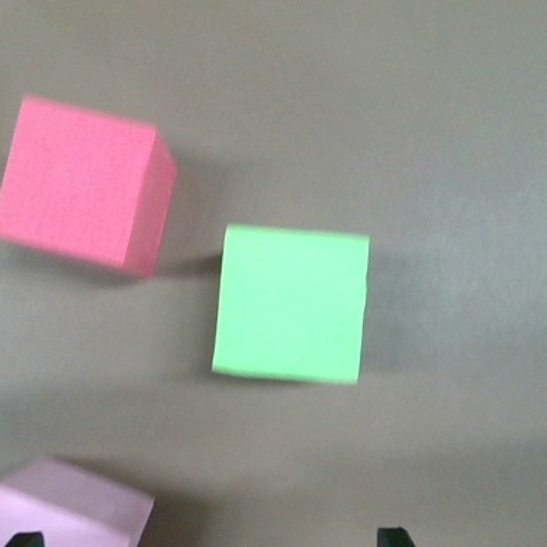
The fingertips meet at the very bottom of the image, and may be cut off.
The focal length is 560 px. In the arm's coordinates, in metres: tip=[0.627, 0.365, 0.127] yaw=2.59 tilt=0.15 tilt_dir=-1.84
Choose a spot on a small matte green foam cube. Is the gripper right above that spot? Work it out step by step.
Small matte green foam cube: at (293, 285)
Spot straight below the gripper: (237, 456)
Gap right in the picture ≈ 0.028 m
Gap up in the picture ≈ 0.082 m
Picture right, in the arm's axes = (cos(yaw), sin(yaw)) = (cos(2.59), sin(2.59)) = (-0.852, 0.524)
Picture up, in the arm's axes = (-sin(yaw), cos(yaw)) = (-0.524, -0.852)
Move = gap right * picture right + gap up * picture up = 0.028 * (-0.852, 0.524) + 0.082 * (-0.524, -0.852) = (-0.067, -0.055) m
New position = tip + move = (0.627, 0.365) + (-0.067, -0.055) = (0.560, 0.310) m
Distance to move = sqrt((-0.067)^2 + (-0.055)^2) = 0.087 m
Lined up (within 0.02 m)? 0.087 >= 0.02, so no
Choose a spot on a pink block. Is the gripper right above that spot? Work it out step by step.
Pink block: at (90, 176)
Spot straight below the gripper: (237, 456)
Gap right in the picture ≈ -0.058 m
Gap up in the picture ≈ 0.130 m
Picture right, in the arm's axes = (cos(yaw), sin(yaw)) = (cos(2.59), sin(2.59)) = (-0.852, 0.524)
Picture up, in the arm's axes = (-sin(yaw), cos(yaw)) = (-0.524, -0.852)
Move = gap right * picture right + gap up * picture up = -0.058 * (-0.852, 0.524) + 0.130 * (-0.524, -0.852) = (-0.019, -0.141) m
New position = tip + move = (0.627, 0.365) + (-0.019, -0.141) = (0.608, 0.224) m
Distance to move = sqrt((-0.019)^2 + (-0.141)^2) = 0.142 m
Lined up (within 0.02 m)? 0.142 >= 0.02, so no
